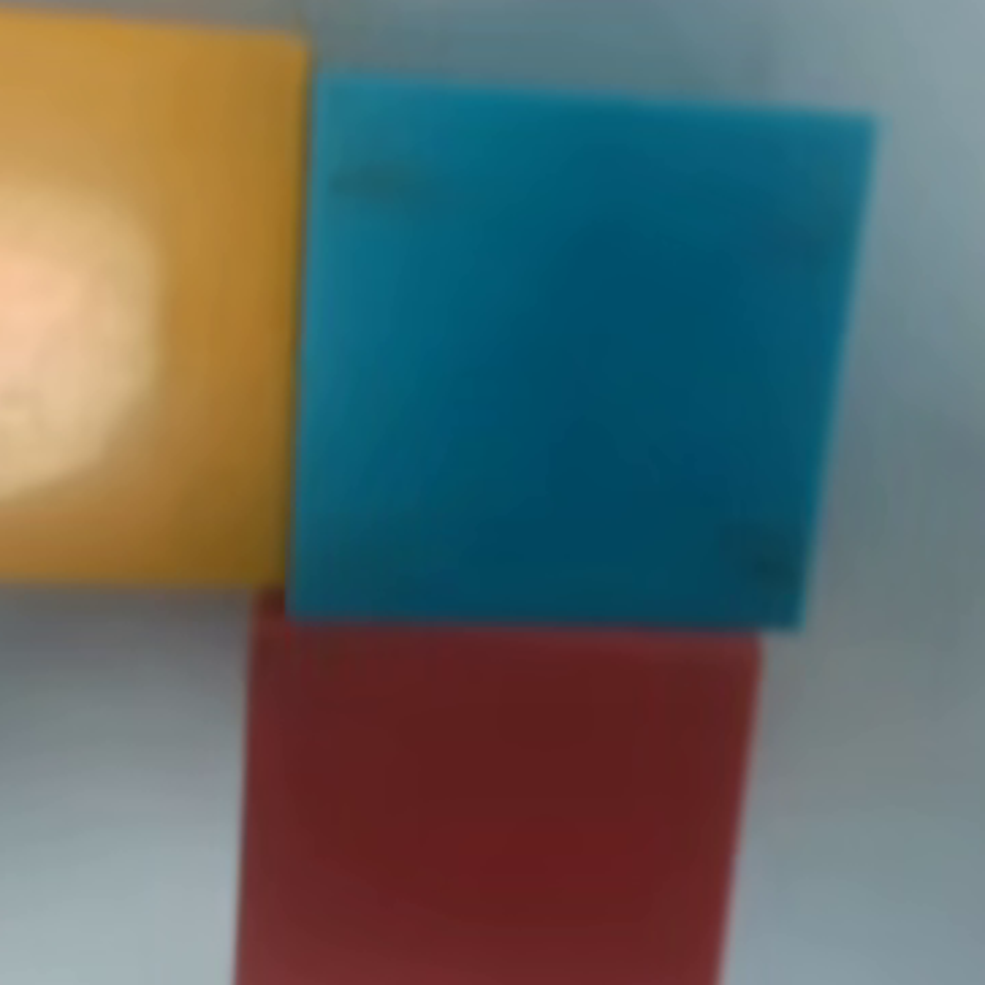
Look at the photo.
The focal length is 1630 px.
Input: Tell me how far the end effector's fingertips are from the blue block at [568, 356]. Give it in centimeters.
Output: 4.0 cm
Input: Is the orange block at [1, 288] within 2 cm of the gripper's line of approach?
Output: Nope
Input: What is the lateral distance, with direction, from the gripper tips to the red block at [487, 845]? Give it in centimeters.
Output: Left by 0.2 cm
Input: Compute the distance along the gripper's forward axis from the finger tips to the red block at [487, 845]. Give it in centimeters.
Output: 1.5 cm
